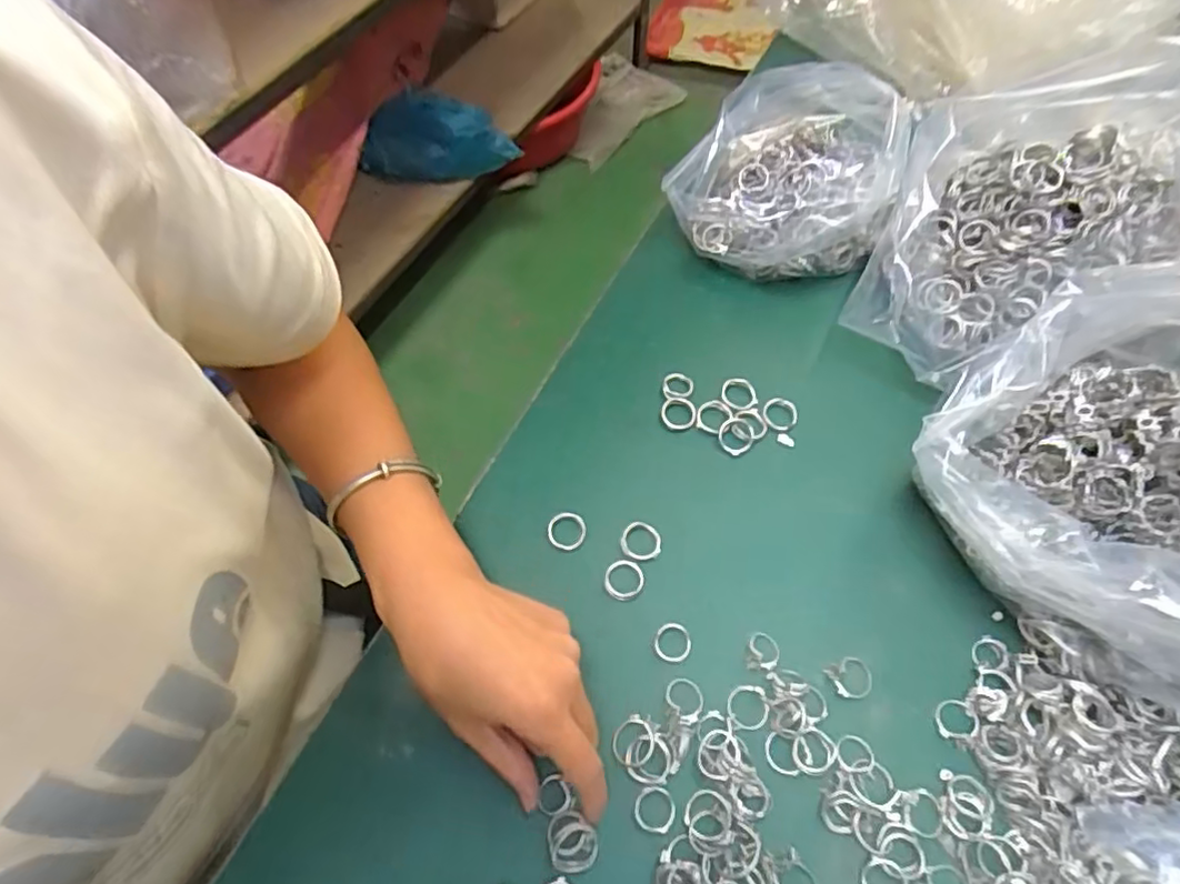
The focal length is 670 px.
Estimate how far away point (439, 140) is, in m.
1.173
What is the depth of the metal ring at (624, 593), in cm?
37.5
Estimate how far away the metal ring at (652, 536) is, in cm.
38.5
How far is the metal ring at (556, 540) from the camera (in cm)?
38.7
